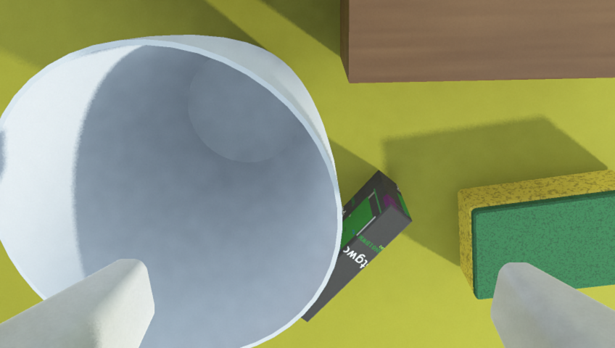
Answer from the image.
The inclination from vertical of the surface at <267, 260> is 5°.
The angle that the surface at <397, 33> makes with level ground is 0°.
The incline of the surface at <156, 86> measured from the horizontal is 82°.
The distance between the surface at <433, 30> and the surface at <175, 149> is 0.137 meters.
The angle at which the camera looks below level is 68°.
